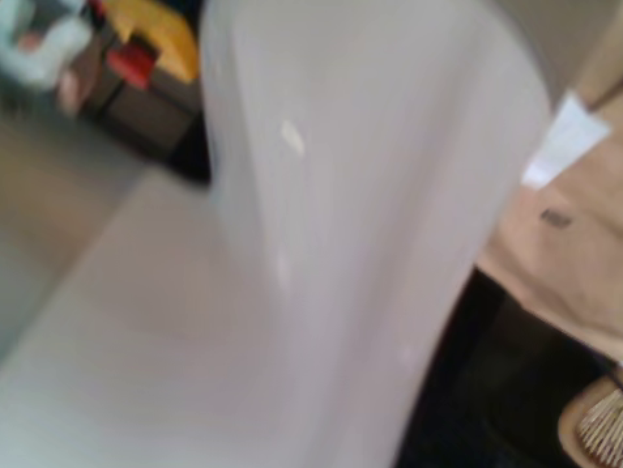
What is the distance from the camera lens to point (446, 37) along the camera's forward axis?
0.16 metres

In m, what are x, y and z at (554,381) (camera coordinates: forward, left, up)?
(2.714, -0.836, -0.506)

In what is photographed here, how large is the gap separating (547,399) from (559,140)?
249.5 centimetres

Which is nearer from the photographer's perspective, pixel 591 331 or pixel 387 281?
pixel 387 281

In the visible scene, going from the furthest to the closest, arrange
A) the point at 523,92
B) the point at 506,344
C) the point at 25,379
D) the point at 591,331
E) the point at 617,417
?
the point at 506,344 > the point at 617,417 > the point at 591,331 > the point at 523,92 > the point at 25,379

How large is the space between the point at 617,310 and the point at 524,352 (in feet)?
7.59

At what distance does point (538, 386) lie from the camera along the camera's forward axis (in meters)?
2.76

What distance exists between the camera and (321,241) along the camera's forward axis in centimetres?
15.6

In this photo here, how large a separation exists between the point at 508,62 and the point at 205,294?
0.08m

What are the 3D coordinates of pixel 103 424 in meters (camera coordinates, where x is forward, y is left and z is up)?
(0.142, 0.036, -0.033)

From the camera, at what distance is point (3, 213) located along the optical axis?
145 millimetres

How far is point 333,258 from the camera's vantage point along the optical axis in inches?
6.12

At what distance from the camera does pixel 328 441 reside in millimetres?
151

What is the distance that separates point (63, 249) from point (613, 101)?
0.920ft

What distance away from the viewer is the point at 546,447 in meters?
2.75

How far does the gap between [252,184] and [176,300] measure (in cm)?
3.2

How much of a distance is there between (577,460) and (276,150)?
2410 millimetres

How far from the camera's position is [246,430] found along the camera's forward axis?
148 mm

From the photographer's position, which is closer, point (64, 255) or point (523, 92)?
point (64, 255)

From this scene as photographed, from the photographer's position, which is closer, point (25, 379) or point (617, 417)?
point (25, 379)

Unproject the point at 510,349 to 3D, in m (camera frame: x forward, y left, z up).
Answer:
(2.844, -0.716, -0.417)

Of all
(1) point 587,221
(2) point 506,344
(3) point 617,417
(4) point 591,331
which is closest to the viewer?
(1) point 587,221

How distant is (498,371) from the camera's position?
112.29 inches
